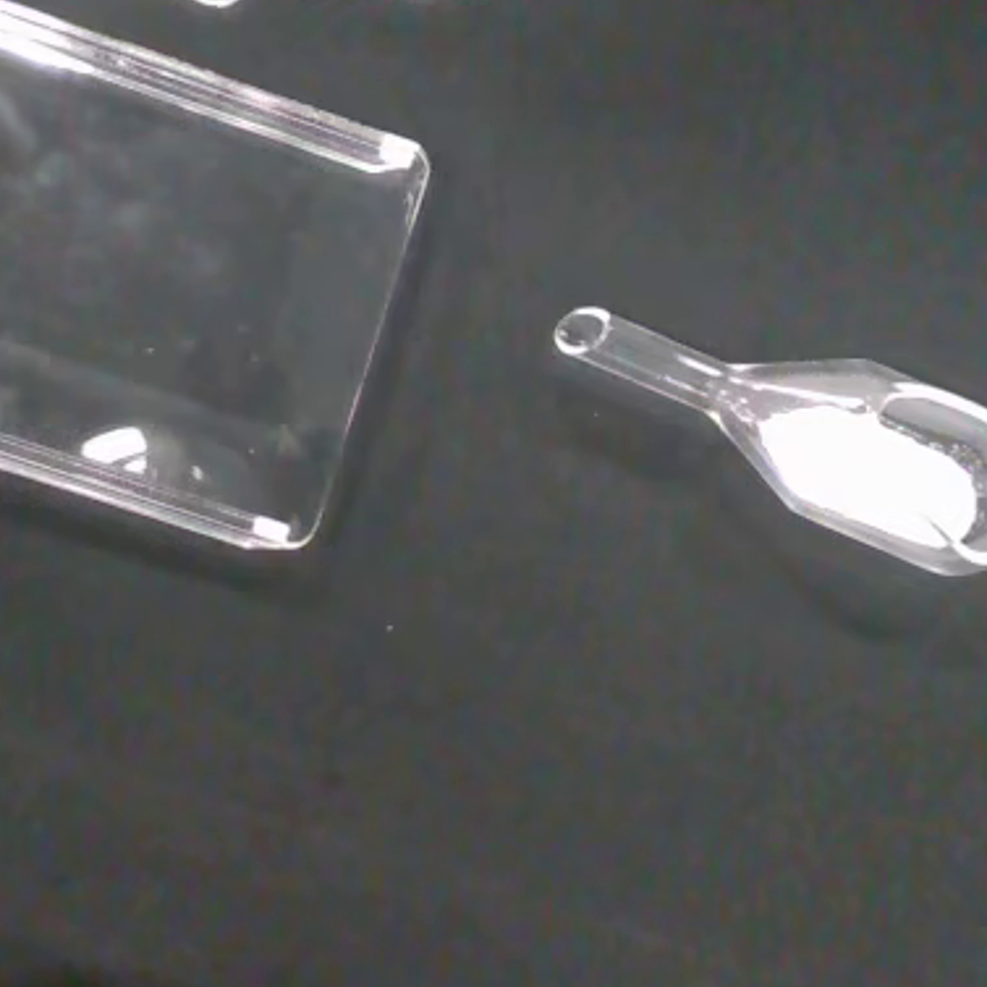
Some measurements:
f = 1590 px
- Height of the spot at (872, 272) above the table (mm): 0
